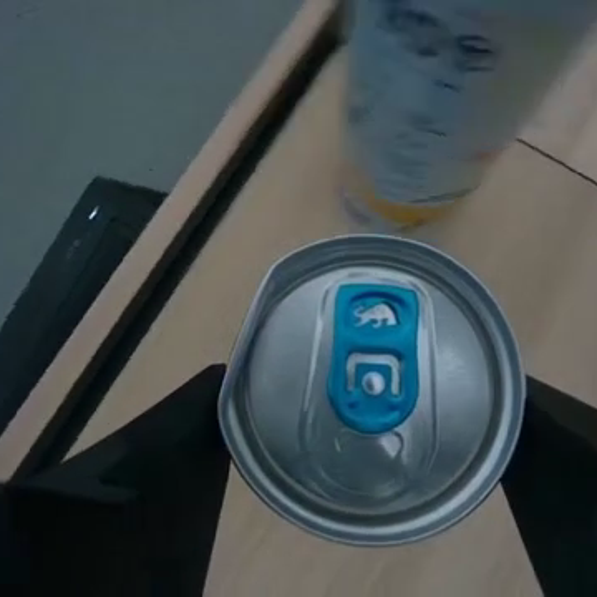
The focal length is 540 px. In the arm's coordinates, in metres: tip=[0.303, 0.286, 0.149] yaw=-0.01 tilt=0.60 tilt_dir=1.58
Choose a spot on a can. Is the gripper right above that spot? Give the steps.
Can: pixel (372, 398)
Where the gripper would land: (374, 397)
Offset right in the image ≈ -0.003 m
Offset up in the image ≈ -0.003 m
Image right, in the arm's axes = (cos(yaw), sin(yaw)) = (cos(-0.01), sin(-0.01)) = (1.000, -0.010)
Image up, in the arm's axes = (-sin(yaw), cos(yaw)) = (0.010, 1.000)
Move = offset right × image right + offset up × image up = -0.003 × (1.000, -0.010) + (-0.003) × (0.010, 1.000) = (-0.003, -0.003) m
Goal = tip + move = (0.303, 0.286) + (-0.003, -0.003) = (0.300, 0.283) m
Length of the move = √((-0.003)² + (-0.003)²) = 0.004 m
Lined up (within 0.02 m)? 0.004 < 0.02, so yes
